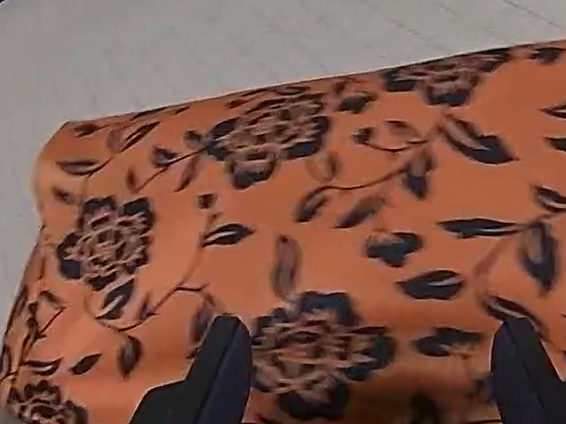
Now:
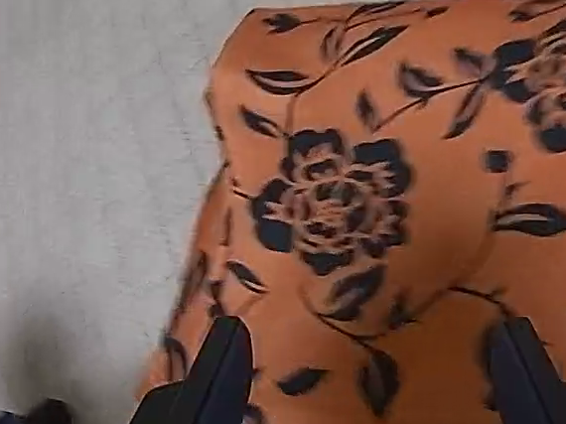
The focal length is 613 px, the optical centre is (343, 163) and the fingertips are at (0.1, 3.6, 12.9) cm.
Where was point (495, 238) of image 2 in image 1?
[203, 251]
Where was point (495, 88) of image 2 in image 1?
[209, 154]
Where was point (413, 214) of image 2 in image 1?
[154, 243]
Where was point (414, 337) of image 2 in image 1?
[153, 324]
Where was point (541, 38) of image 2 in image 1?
[243, 116]
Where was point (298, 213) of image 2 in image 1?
[85, 253]
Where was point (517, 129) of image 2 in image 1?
[220, 178]
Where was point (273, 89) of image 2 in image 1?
[74, 173]
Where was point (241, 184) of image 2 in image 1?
[51, 238]
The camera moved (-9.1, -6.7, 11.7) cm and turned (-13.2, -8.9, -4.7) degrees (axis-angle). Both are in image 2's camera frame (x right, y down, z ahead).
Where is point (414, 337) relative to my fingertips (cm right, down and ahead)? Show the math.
Match in image 1: (153, 324)
Lens distortion: large, but it mostly cancels out here
Without the rotation = (153, 324) rotated by (13.2, 8.9, 4.7) degrees = (252, 165)
Parallax in y = 165 - 337 = -172 px
Pixels from centre = 165 - 163 = 2 px
Depth = (focal length * move down - pixels from centre * move ahead) / parallax = (613 * (-6.7) - 2 * 11.7) / (-172) = (-4107.1 - 23.4) / (-172) = -4130.5 / (-172) = 24.0 cm
Right of the camera ~ 2.9 cm
Down from the camera ~ 7.0 cm
From the fingertips = (right, down, depth) - fingertips = (2.9, 7.0, 24.0) - (0.1, 3.6, 12.9) = (2.8, 3.4, 11.1) cm
Is that point where the fingertips would close? no
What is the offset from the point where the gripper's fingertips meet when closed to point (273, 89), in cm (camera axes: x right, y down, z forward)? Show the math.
Match in image 1: (74, 173)
Lens distortion: too large to triangulate
Depth by eye ~ 31.5 cm
Right of the camera = (x - centre x) * depth / focal length = (273 - 343) * 31.5 / 613 = -3.6 cm
Down from the camera = (y - centre y) * depth / focal length = (89 - 163) * 31.5 / 613 = -3.8 cm
From the fingertips = (right, down, depth) - fingertips = (-3.6, -3.8, 31.5) - (0.1, 3.6, 12.9) = (-3.7, -7.4, 18.6) cm
Is that point where the fingertips would close? no
